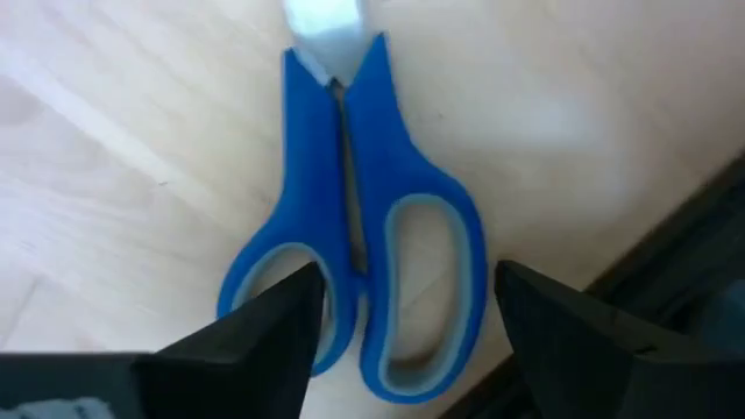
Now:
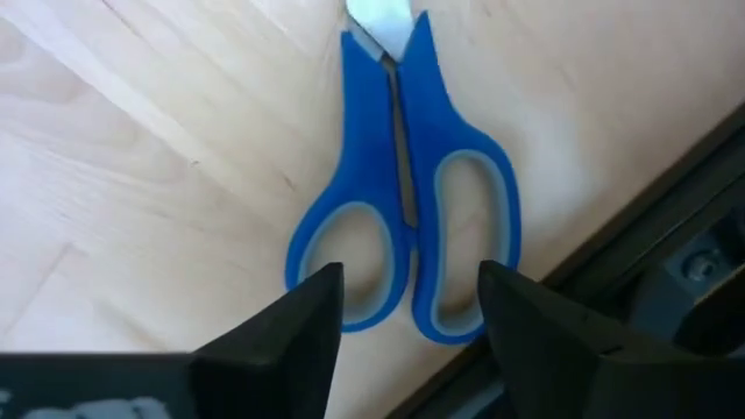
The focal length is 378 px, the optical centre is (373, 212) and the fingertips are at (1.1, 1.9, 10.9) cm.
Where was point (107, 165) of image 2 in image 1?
[70, 191]
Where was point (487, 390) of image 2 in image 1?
out of view
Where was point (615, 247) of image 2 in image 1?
[652, 270]
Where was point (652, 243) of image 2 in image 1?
[700, 267]
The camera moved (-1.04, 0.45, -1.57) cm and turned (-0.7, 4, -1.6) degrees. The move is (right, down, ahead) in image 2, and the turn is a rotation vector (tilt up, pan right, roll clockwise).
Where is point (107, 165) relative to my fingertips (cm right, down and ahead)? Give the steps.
Match in image 1: (70, 191)
Lens distortion: small
With the camera's turn undone = (70, 191) rotated by (0.7, -4, 1.6) degrees = (25, 176)
Shift in x = 25 − 107 = -82 px
Pixels from centre = 25 − 373 = -348 px
Depth = (focal length × move right − pixels from centre × move ahead) ÷ shift = (378 × (-1.04) − (-348) × (-1.57)) ÷ (-82) = (-393.12 − 546.36) ÷ (-82) = -939.48 ÷ (-82) = 11.5 cm
Right of the camera = (x − centre x) × depth ÷ focal length = (107 − 373) × 11.5 ÷ 378 = -8.1 cm
Down from the camera = (y − centre y) × depth ÷ focal length = (165 − 212) × 11.5 ÷ 378 = -1.4 cm
Offset = (right, down, depth) − fingertips = (-8.1, -1.4, 11.5) − (1.1, 1.9, 10.9) = (-9.2, -3.3, 0.6) cm
Between the fingers? no
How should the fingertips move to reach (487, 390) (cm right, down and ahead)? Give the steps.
Match in image 1: out of view, so can't triangulate
Depth by eye ≈ 13.4 cm
Right of the camera = (x − centre x) × depth ÷ focal length = (487 − 373) × 13.4 ÷ 378 = 4.0 cm
Down from the camera = (y − centre y) × depth ÷ focal length = (390 − 212) × 13.4 ÷ 378 = 6.3 cm
Offset = (right, down, depth) − fingertips = (4.0, 6.3, 13.4) − (1.1, 1.9, 10.9) = (2.9, 4.4, 2.5) cm
Between the fingers? no
